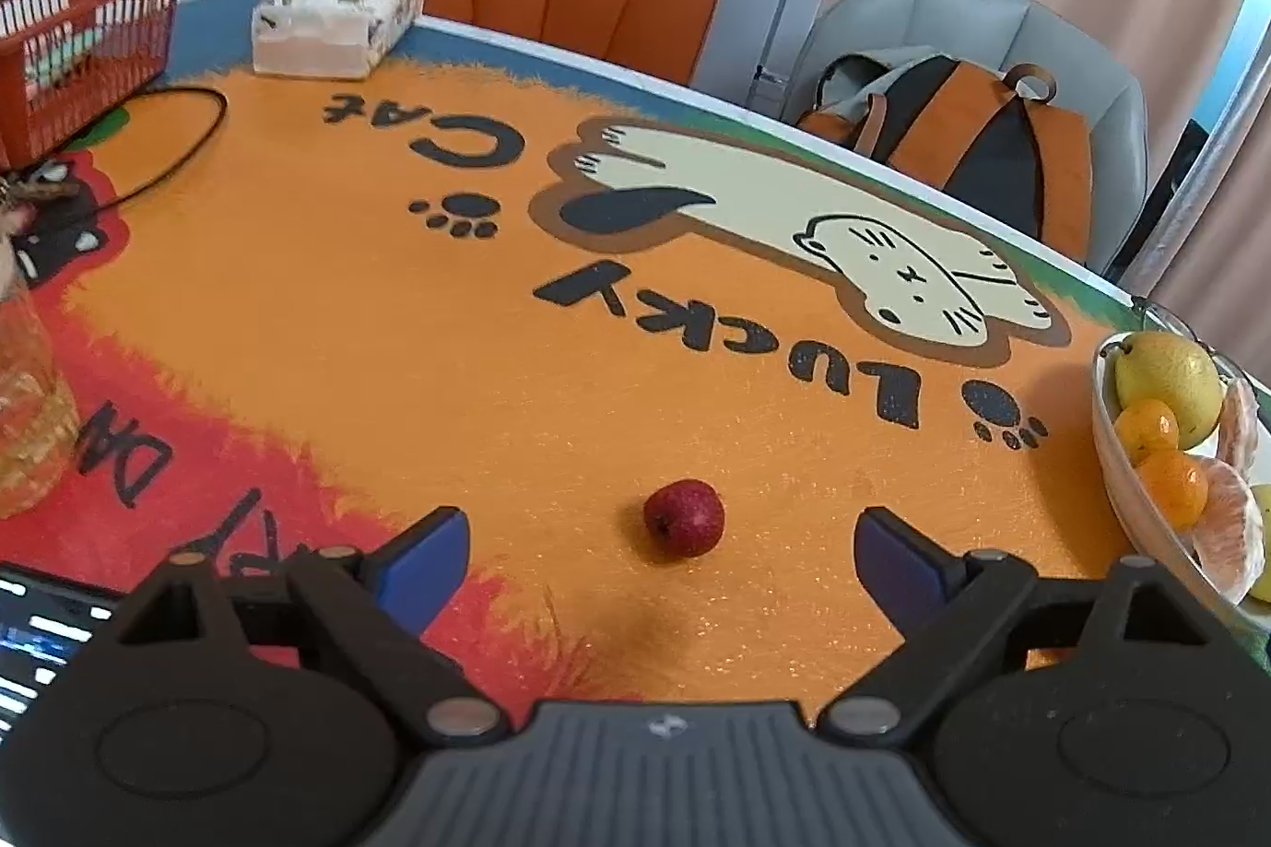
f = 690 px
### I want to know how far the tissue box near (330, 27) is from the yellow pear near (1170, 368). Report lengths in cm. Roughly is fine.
53cm

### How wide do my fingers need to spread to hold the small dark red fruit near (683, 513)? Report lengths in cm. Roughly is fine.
2cm

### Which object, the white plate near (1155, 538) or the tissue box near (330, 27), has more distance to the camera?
the tissue box

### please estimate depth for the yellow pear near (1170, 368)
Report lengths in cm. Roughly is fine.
29cm

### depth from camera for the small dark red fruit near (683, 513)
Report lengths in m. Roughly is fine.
0.20m

